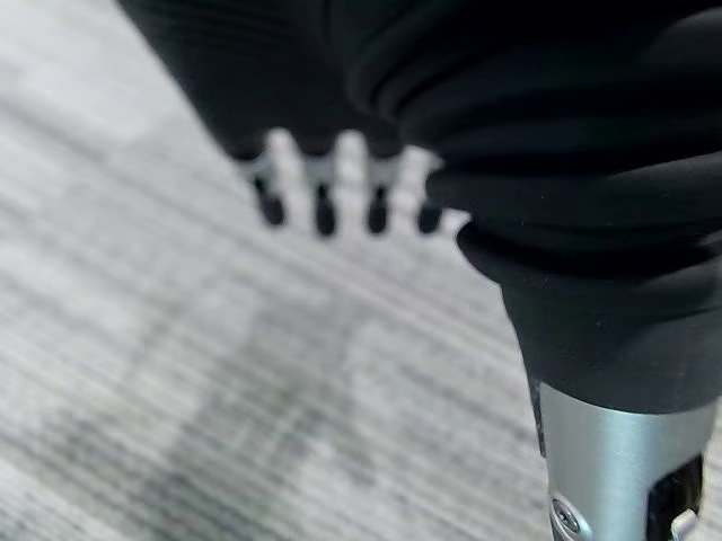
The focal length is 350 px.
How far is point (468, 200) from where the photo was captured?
0.224 feet

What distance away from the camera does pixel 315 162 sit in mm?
120

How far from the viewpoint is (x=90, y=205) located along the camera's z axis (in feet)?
0.894

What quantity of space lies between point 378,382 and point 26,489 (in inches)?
8.04

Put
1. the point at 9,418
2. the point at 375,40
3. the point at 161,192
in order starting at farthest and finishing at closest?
the point at 161,192, the point at 9,418, the point at 375,40

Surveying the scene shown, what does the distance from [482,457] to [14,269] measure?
34.2 centimetres

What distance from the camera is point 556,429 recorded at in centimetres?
8.5

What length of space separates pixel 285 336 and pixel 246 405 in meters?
0.051

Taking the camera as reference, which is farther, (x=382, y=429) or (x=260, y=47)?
(x=382, y=429)

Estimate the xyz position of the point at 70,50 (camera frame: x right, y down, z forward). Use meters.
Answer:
(-0.295, -0.238, 0.345)

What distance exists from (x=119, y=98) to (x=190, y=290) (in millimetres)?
216

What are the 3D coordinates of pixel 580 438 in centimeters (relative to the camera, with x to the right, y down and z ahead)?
(4.8, 3.4, 8.1)

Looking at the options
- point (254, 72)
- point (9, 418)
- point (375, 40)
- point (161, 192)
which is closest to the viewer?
point (375, 40)

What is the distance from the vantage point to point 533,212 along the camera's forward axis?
0.060 metres

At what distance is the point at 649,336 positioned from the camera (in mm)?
63

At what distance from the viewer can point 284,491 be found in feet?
0.669

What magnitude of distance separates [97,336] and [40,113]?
230mm

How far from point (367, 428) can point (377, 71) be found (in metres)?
0.208

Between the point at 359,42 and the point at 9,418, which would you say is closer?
the point at 359,42

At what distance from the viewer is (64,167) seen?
0.285m

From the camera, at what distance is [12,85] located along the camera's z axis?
12.50 inches

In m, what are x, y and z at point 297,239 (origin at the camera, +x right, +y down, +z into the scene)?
(-0.058, -0.042, 0.286)

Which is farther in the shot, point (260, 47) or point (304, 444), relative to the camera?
point (304, 444)
